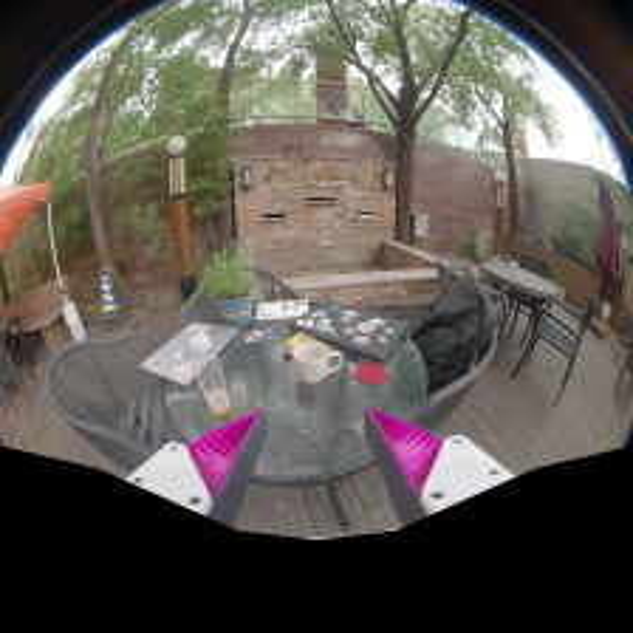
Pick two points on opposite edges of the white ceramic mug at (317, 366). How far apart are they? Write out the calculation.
True span: about 10.6 cm
Opposite edges: (317, 343), (317, 382)
Span in pixels = 382 - 343 = 39 px
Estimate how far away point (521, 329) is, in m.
2.311
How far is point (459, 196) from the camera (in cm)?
365.8
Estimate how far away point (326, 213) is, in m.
3.497
